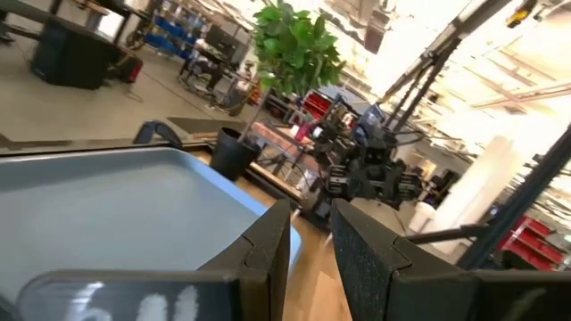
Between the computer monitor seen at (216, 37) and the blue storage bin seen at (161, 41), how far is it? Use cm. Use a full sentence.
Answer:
Between the blue storage bin seen at (161, 41) and the computer monitor seen at (216, 37), the distance is 91.8 cm.
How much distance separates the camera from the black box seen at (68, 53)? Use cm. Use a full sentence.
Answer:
In this image, the depth of the black box seen at (68, 53) is roughly 279.8 cm.
